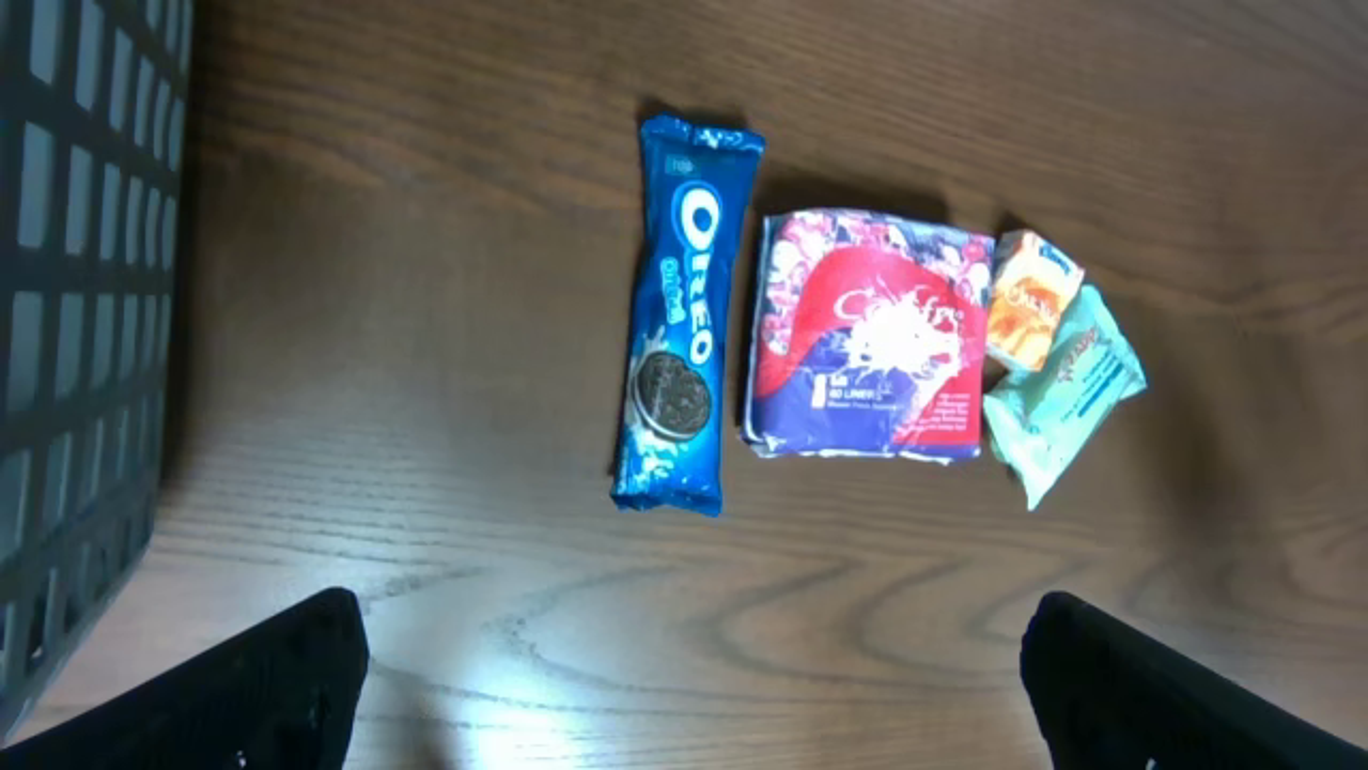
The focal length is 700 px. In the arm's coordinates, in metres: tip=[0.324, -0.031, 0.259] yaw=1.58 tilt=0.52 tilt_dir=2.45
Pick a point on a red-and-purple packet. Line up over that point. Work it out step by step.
Red-and-purple packet: pixel (877, 279)
Where the gripper would land: (502, 416)
Offset right in the image ≈ 0.174 m
Offset up in the image ≈ 0.070 m
Image right, in the arm's axes = (cos(yaw), sin(yaw)) = (cos(1.58), sin(1.58)) = (-0.009, 1.000)
Image up, in the arm's axes = (-sin(yaw), cos(yaw)) = (-1.000, -0.009)
Move = offset right × image right + offset up × image up = 0.174 × (-0.009, 1.000) + 0.070 × (-1.000, -0.009) = (-0.072, 0.173) m
New position = tip + move = (0.324, -0.031) + (-0.072, 0.173) = (0.252, 0.142) m
Length of the move = √((-0.072)² + 0.173²) = 0.187 m
Lined up before moving (within 0.02 m)? 0.187 ≥ 0.02, so no
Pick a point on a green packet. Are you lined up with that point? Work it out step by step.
Green packet: pixel (1048, 407)
Where the gripper would land: (502, 416)
Offset right in the image ≈ 0.314 m
Offset up in the image ≈ 0.001 m
Image right, in the arm's axes = (cos(yaw), sin(yaw)) = (cos(1.58), sin(1.58)) = (-0.009, 1.000)
Image up, in the arm's axes = (-sin(yaw), cos(yaw)) = (-1.000, -0.009)
Move = offset right × image right + offset up × image up = 0.314 × (-0.009, 1.000) + 0.001 × (-1.000, -0.009) = (-0.004, 0.314) m
New position = tip + move = (0.324, -0.031) + (-0.004, 0.314) = (0.320, 0.283) m
Length of the move = √((-0.004)² + 0.314²) = 0.314 m
Lined up (within 0.02 m)? 0.314 ≥ 0.02, so no
